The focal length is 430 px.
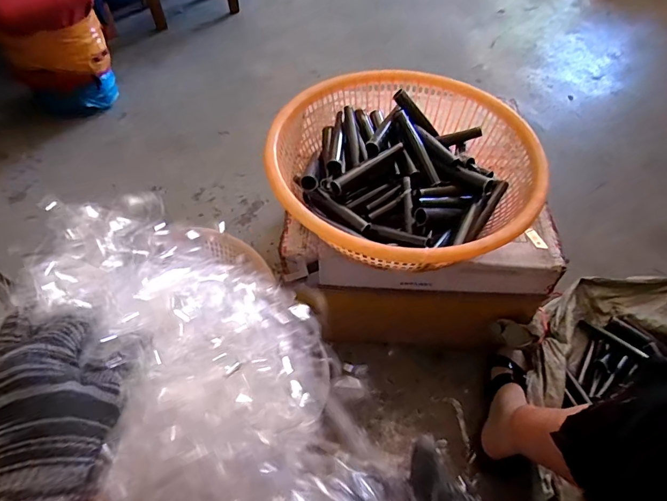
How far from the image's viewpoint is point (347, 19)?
61.30 inches

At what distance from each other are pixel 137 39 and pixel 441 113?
1326 millimetres

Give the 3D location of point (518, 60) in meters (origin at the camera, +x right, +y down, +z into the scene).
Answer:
(0.669, -0.682, 1.507)

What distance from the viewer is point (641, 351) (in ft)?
2.597

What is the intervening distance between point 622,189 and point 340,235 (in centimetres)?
91.0

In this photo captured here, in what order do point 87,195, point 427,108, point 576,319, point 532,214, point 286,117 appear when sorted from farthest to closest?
1. point 87,195
2. point 576,319
3. point 427,108
4. point 286,117
5. point 532,214

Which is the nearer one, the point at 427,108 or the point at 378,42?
the point at 427,108

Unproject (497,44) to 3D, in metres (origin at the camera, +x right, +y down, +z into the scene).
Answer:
(0.621, -0.775, 1.580)

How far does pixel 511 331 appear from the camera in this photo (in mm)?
737

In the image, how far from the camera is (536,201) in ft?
1.816

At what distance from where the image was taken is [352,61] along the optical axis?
1612mm

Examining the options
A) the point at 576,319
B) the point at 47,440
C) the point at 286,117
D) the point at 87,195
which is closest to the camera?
the point at 47,440

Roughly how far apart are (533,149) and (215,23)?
4.674ft

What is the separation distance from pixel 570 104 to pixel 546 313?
0.815 m

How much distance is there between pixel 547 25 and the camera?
151.8 centimetres

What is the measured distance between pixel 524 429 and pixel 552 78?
126.1 centimetres

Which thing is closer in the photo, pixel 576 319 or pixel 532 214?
pixel 532 214

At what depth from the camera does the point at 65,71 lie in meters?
1.158

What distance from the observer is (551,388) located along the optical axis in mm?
731

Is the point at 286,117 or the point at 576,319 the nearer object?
the point at 286,117

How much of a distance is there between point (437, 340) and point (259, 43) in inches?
47.68

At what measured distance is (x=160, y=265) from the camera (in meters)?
0.332

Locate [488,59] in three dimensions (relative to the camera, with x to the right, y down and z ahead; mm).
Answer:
(587, -719, 1582)
